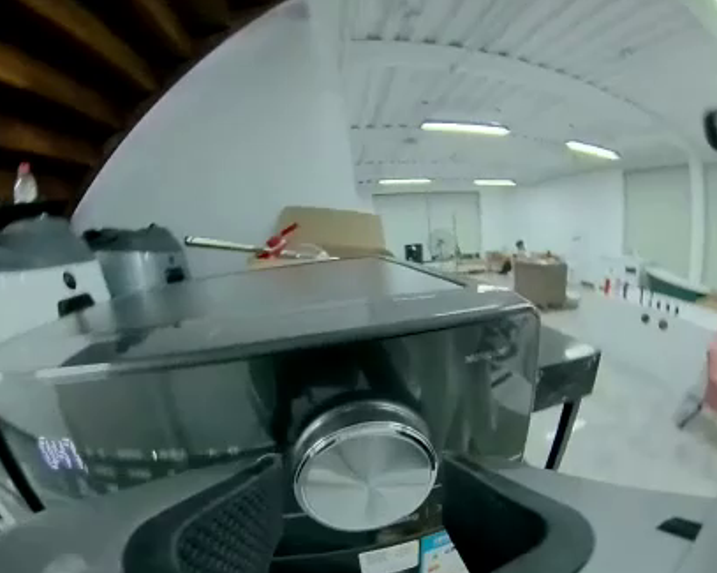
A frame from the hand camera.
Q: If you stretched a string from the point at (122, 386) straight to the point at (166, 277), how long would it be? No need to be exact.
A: about 1.2 m
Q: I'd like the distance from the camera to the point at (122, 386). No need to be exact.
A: about 0.1 m
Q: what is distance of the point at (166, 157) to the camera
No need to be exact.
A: about 1.3 m
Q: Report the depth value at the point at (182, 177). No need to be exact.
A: about 1.3 m
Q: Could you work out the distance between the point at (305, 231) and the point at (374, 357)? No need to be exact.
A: about 1.4 m
